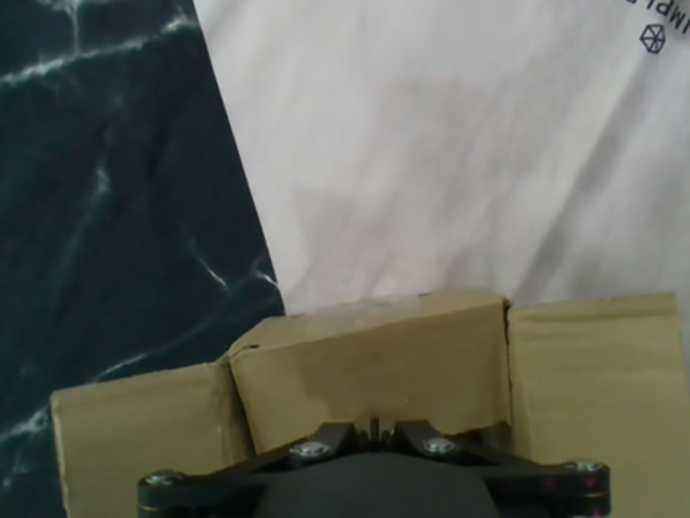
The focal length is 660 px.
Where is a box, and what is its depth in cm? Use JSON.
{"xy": [561, 370], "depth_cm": 24.1}
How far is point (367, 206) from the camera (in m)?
0.387
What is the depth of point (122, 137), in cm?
37.7
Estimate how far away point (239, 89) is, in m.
0.383
